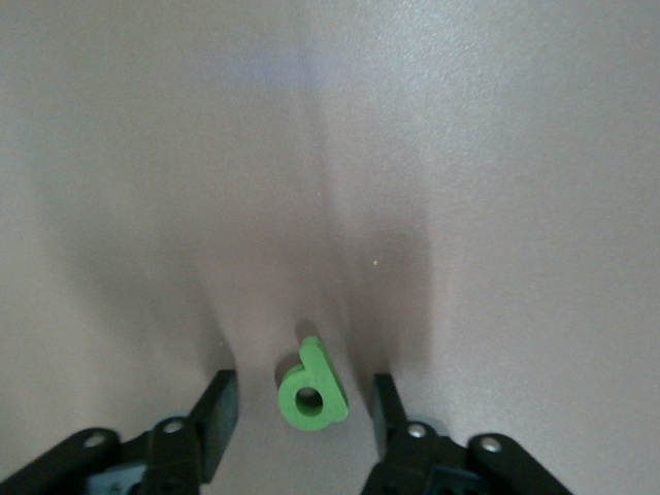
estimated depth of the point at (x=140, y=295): 0.155 m
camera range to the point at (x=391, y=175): 0.144 m
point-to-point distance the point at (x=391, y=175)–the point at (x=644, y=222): 0.092 m
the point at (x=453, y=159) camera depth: 0.142 m
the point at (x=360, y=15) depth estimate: 0.138 m
